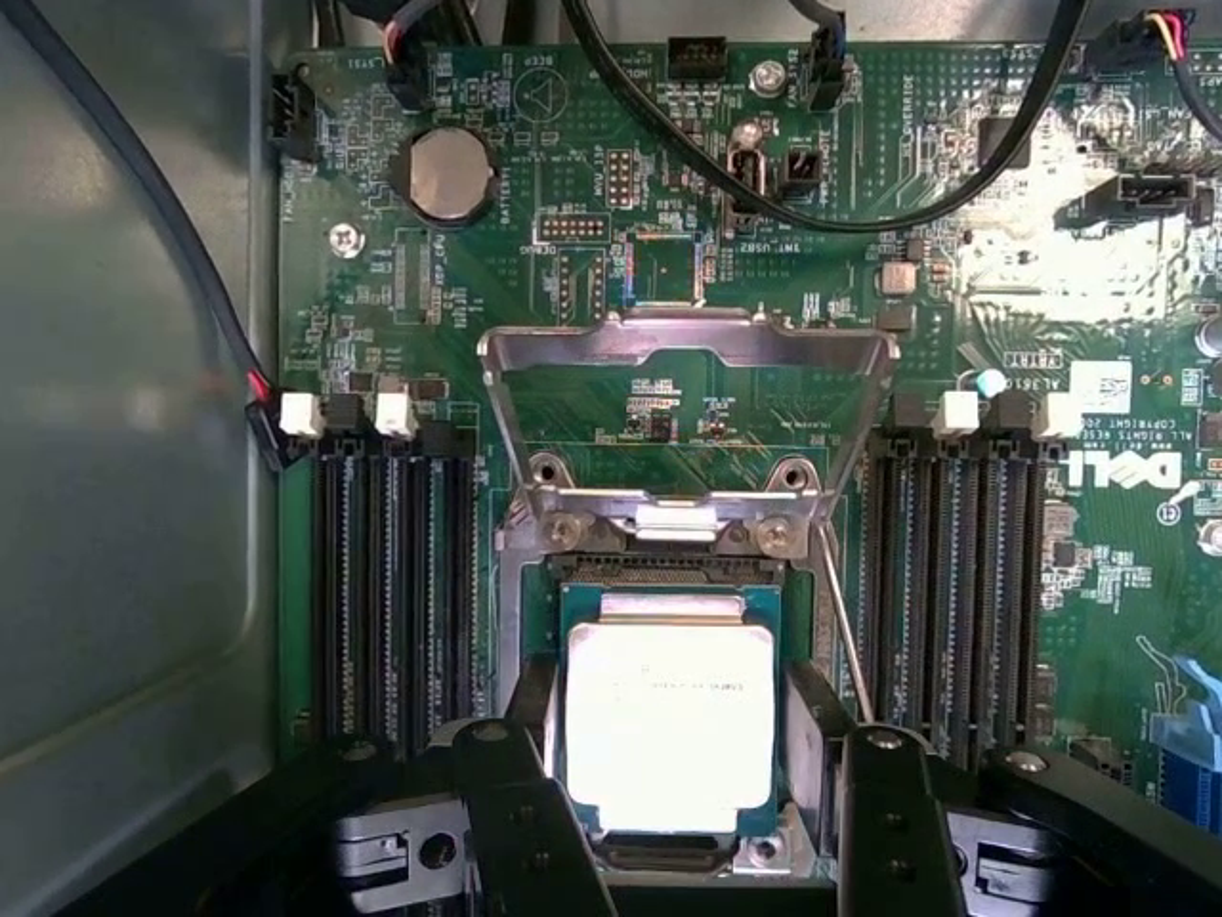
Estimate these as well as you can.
Is the width of the square processor socket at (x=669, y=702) smaller than 0.7 in? Answer in JSON. Answer: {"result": false}
If the motherboard at (x=1033, y=591) were picked up and set down at the square processor socket, which way would it have moved across the image: left or right? Answer in JSON. Answer: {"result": "left"}
